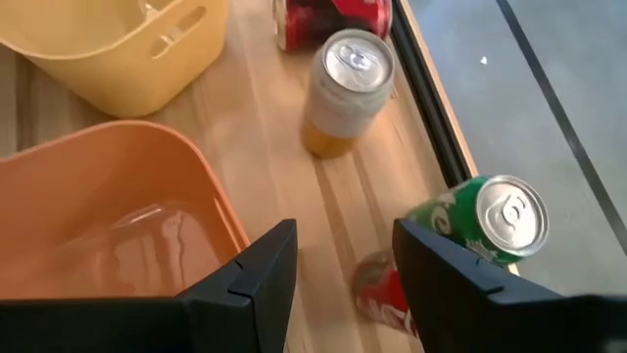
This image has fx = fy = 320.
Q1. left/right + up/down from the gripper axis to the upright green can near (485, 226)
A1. 9.8 cm to the right, 4.7 cm down

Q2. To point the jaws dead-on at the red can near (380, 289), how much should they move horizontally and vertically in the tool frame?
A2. 3.1 cm to the right, 9.3 cm down

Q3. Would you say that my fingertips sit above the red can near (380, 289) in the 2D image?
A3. yes

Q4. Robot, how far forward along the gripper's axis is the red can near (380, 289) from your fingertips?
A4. 8.1 cm

